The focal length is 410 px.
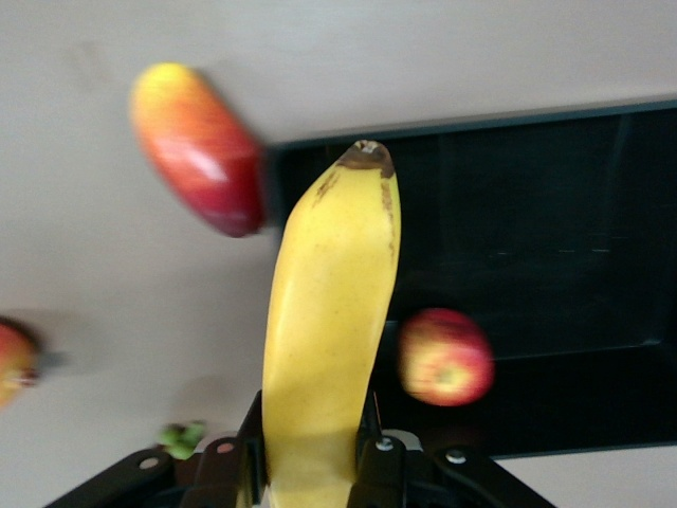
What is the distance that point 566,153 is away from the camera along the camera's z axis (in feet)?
0.99

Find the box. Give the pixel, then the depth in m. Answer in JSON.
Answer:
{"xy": [549, 211], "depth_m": 0.322}

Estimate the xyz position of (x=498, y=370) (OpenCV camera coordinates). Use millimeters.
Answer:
(143, 102, 371)

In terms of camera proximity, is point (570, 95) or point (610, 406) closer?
point (570, 95)

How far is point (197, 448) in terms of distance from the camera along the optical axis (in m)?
0.41

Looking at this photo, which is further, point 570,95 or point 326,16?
point 570,95

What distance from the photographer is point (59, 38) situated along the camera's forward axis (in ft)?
0.89

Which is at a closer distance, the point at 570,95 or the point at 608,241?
the point at 570,95

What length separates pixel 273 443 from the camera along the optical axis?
4.95 inches

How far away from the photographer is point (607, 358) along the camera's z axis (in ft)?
1.21

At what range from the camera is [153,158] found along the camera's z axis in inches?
10.20

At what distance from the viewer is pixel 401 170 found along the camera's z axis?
308mm

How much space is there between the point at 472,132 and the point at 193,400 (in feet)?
1.15

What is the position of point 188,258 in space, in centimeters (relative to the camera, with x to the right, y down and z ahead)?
(-12.6, 0.0, 33.8)

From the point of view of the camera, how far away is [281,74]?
11.08 inches

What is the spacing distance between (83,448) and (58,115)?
339 mm

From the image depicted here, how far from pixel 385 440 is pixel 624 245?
31.4 cm

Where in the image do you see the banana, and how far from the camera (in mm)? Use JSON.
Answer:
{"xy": [328, 318], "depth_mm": 115}

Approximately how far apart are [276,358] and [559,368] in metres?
0.33
